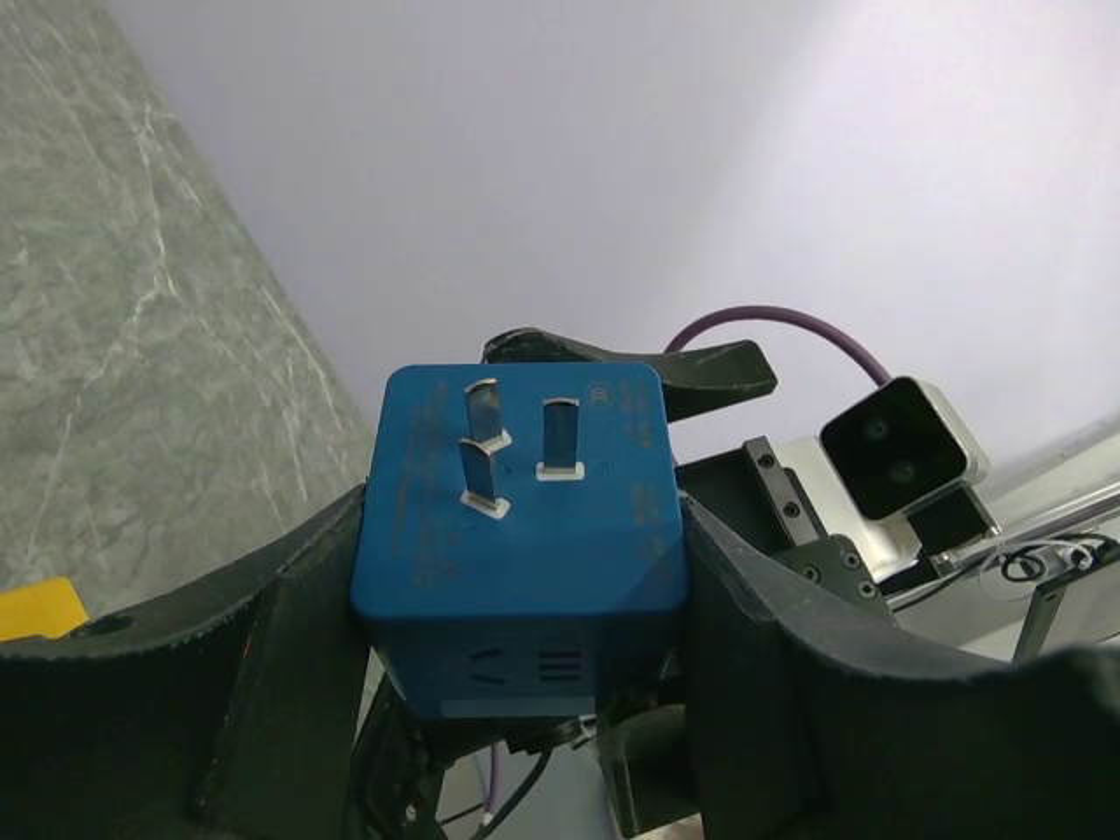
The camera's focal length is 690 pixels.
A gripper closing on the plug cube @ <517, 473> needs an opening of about 2 inches.
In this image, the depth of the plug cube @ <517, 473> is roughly 5 inches.
